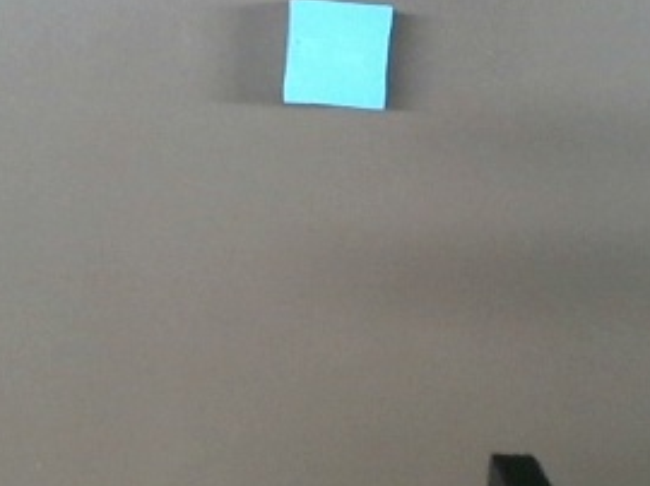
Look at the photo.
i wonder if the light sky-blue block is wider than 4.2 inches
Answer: No
